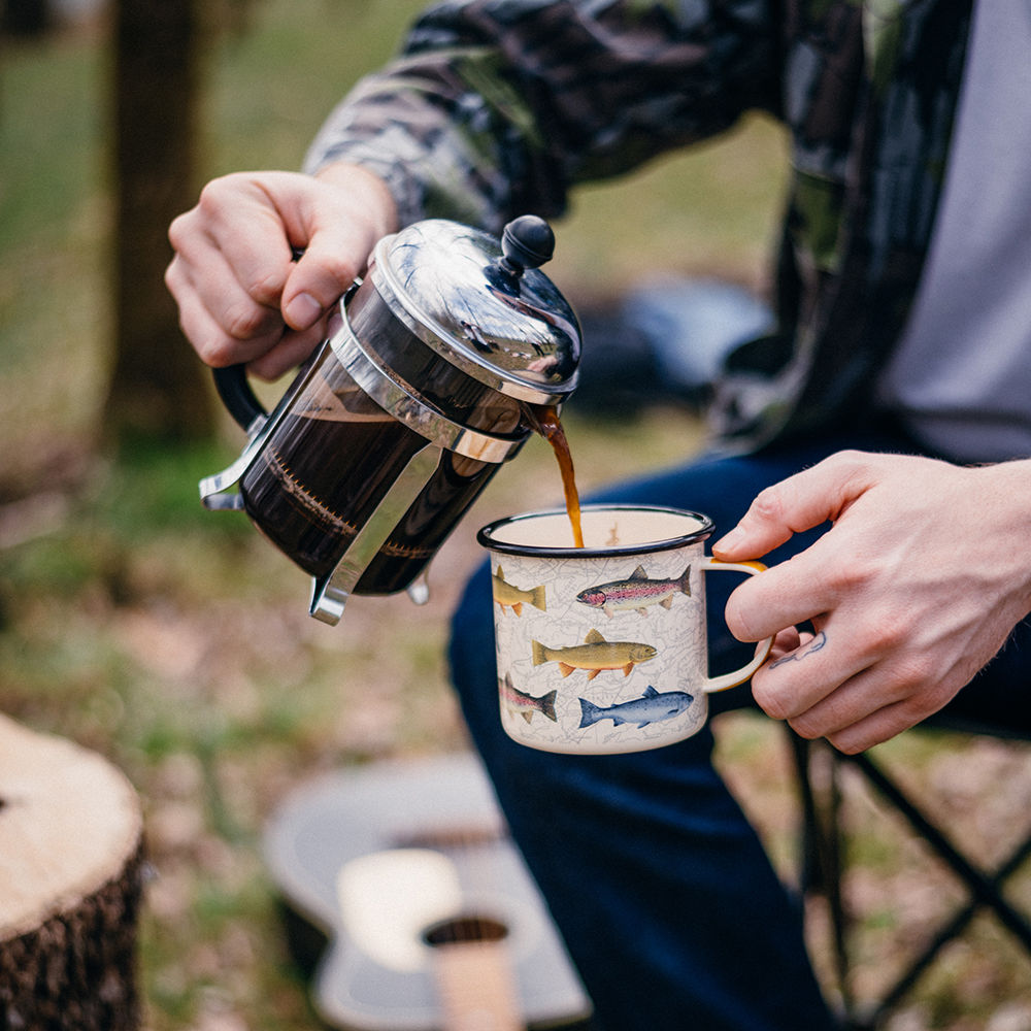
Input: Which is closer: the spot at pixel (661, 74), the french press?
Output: The french press
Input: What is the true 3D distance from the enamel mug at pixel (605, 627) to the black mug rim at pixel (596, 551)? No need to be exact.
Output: Around 31 mm
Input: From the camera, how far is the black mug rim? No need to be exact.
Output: Around 563 mm
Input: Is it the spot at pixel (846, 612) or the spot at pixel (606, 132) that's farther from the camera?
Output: The spot at pixel (606, 132)
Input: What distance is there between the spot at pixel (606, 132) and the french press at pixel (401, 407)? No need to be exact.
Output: Around 315 mm
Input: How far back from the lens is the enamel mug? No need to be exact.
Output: Around 575 mm
